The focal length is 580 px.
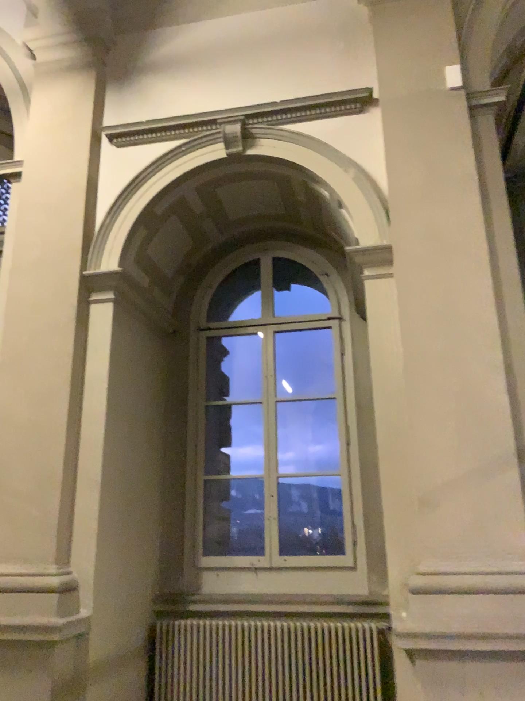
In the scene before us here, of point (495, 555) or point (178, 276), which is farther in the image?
point (178, 276)

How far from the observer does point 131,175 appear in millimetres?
4352

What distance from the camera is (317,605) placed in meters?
4.13

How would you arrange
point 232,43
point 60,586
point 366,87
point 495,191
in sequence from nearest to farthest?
point 60,586 < point 495,191 < point 366,87 < point 232,43

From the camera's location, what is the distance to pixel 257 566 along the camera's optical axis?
4.43 metres

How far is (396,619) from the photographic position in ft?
9.79

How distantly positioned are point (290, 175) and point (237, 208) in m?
0.69

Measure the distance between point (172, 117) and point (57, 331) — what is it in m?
1.84

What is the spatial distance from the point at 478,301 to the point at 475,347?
284 millimetres

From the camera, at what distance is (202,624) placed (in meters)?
4.09

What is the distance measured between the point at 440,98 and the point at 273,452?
2.81m

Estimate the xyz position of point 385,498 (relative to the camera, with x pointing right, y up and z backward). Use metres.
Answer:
(0.71, -0.89, -3.35)

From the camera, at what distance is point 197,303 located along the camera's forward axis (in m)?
4.97

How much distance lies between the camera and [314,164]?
4023 millimetres

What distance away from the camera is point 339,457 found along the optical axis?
4527 millimetres

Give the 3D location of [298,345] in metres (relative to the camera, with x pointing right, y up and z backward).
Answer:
(0.31, -0.02, -4.87)

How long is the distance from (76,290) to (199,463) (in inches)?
67.0

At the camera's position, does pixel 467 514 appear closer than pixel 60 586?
Yes

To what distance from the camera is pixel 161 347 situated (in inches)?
188

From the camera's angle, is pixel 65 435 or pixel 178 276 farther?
pixel 178 276

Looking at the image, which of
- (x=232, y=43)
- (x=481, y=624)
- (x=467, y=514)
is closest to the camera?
(x=481, y=624)

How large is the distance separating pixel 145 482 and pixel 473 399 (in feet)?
7.95

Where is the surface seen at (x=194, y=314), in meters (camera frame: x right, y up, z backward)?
(-0.57, 0.24, -4.97)
